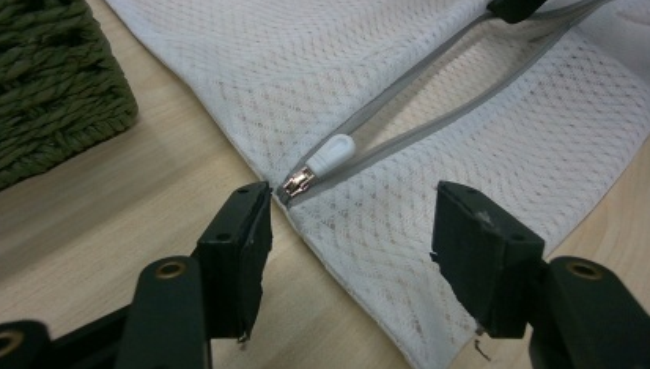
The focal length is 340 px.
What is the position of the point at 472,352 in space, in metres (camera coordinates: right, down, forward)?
(0.050, 0.056, 0.114)

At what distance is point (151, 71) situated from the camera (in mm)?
172

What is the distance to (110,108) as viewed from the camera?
5.33 inches

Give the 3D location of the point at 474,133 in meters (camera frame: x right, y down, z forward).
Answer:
(0.076, -0.026, 0.173)

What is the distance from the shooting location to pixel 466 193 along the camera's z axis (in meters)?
0.090

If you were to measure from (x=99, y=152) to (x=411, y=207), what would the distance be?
5.13 inches

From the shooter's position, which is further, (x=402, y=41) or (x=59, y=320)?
(x=402, y=41)

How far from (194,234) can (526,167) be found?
154 millimetres

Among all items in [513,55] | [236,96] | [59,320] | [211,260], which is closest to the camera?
[211,260]

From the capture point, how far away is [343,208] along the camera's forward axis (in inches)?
5.02

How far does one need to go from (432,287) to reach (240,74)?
0.131m

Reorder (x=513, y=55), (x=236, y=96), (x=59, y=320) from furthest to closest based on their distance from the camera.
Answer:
(x=513, y=55) > (x=236, y=96) > (x=59, y=320)

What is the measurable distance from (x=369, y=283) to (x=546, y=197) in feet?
0.337

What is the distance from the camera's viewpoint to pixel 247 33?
192 mm

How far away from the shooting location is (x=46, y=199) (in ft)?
0.418

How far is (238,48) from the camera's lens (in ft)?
0.603

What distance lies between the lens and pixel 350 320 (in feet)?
0.380

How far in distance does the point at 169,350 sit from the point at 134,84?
155 mm

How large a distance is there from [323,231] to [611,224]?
0.133 m

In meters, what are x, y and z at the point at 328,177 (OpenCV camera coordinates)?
(0.001, -0.003, 0.139)

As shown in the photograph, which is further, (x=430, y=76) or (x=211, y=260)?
(x=430, y=76)

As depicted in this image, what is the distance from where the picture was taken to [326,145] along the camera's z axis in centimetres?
14.4

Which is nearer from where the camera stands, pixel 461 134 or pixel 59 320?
pixel 59 320
